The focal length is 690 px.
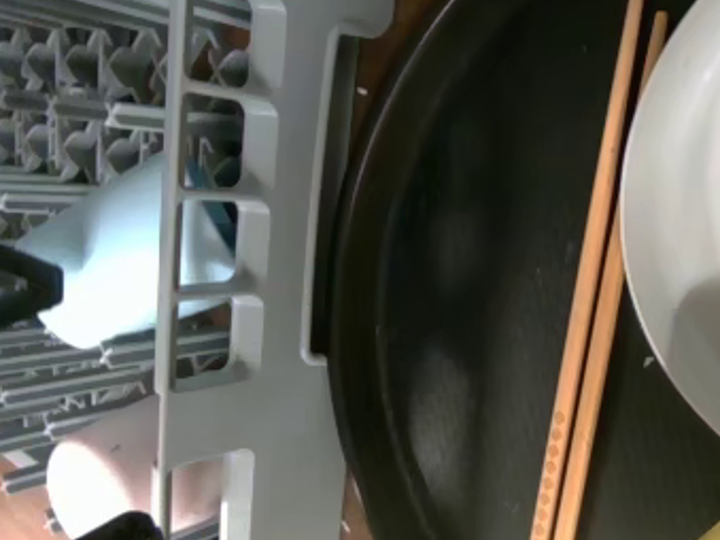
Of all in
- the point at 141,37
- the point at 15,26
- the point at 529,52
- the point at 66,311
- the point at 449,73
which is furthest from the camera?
the point at 15,26

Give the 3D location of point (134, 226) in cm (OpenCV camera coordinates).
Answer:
(-8.9, -1.7, 29.5)

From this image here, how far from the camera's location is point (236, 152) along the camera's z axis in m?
0.303

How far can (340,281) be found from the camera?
0.322m

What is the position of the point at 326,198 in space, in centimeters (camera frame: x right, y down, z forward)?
(-1.4, -3.1, 31.5)

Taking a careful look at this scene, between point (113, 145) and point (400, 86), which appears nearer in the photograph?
point (400, 86)

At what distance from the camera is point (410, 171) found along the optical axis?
0.312 meters

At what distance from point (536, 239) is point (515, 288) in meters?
0.022

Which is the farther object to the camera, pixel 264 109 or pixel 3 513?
pixel 3 513

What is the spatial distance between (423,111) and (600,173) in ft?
0.287

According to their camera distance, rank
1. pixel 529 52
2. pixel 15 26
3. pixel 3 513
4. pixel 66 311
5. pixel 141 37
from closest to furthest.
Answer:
1. pixel 529 52
2. pixel 66 311
3. pixel 141 37
4. pixel 15 26
5. pixel 3 513

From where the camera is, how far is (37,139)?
0.524 metres

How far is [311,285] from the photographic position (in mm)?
319

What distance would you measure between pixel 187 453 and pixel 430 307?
119 millimetres

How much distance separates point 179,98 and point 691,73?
179 millimetres

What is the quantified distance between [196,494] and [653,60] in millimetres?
268

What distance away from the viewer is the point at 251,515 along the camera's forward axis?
325 millimetres

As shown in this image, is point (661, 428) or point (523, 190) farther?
point (523, 190)

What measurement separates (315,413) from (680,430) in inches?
6.77

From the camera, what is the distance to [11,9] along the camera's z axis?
19.83 inches

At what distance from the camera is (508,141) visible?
27.9 centimetres

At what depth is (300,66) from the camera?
0.956 ft

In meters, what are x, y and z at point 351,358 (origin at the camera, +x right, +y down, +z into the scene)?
(-0.003, 0.042, 0.329)
